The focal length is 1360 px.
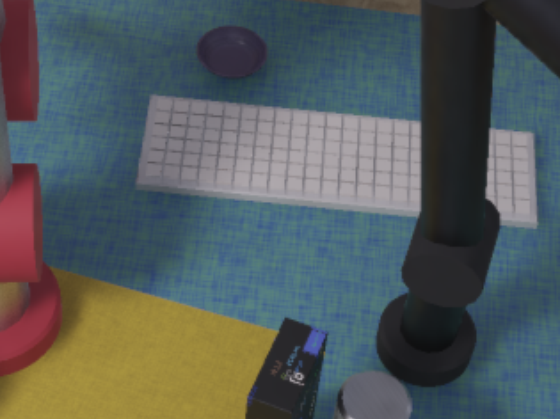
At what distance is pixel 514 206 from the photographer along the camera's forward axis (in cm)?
147.3

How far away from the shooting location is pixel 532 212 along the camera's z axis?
4.826ft

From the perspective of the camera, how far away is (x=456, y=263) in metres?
1.187

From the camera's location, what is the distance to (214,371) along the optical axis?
133.4 centimetres

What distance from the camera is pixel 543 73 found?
5.321 ft

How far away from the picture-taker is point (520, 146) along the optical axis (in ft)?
5.010

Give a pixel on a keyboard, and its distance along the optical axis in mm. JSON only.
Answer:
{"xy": [313, 158], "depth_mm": 1493}
